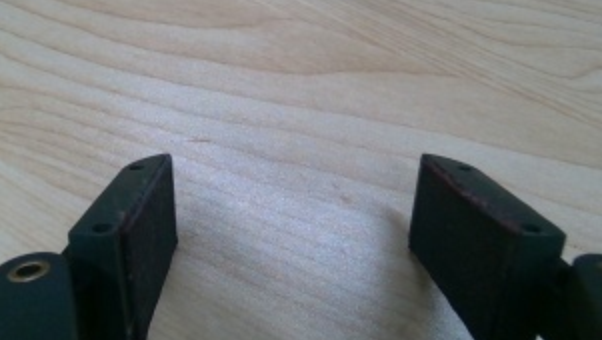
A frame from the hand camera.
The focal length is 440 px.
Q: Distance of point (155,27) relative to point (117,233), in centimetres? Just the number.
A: 9.8
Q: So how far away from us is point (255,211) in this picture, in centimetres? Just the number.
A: 11.2
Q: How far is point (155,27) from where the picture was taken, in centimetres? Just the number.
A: 13.9
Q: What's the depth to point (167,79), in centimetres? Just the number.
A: 13.0
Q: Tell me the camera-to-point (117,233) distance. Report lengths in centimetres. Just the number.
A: 6.2
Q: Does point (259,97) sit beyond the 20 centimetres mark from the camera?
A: No
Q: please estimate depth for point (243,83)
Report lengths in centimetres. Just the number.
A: 13.1
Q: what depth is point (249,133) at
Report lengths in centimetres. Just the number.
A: 12.3
